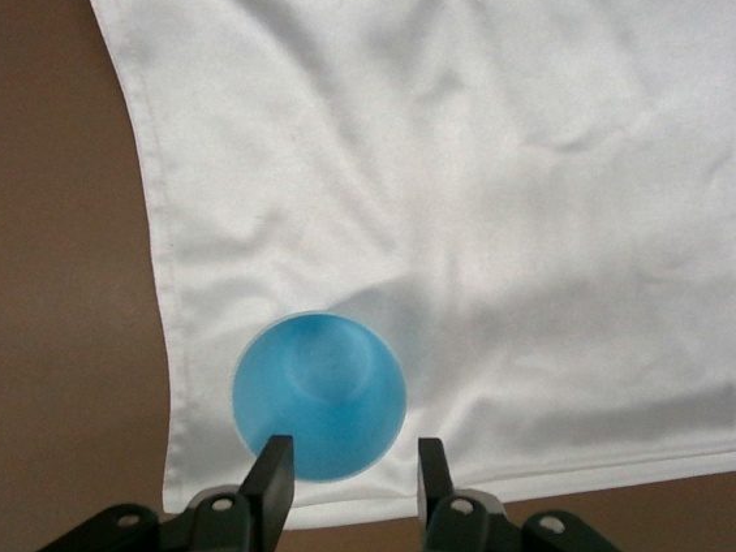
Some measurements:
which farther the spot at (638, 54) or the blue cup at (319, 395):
spot at (638, 54)
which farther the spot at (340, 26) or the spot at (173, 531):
spot at (340, 26)
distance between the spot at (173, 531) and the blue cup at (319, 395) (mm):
123
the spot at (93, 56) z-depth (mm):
293
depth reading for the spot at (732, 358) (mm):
300
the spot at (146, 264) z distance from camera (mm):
299
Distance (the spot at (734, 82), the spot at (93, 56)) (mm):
374
